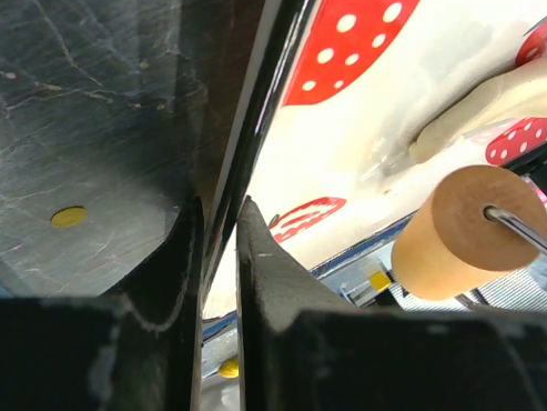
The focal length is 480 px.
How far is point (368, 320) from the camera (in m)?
0.035
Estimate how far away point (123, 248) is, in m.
0.152
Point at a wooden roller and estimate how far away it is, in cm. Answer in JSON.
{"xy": [457, 250], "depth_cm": 17.5}
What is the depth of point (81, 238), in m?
0.130
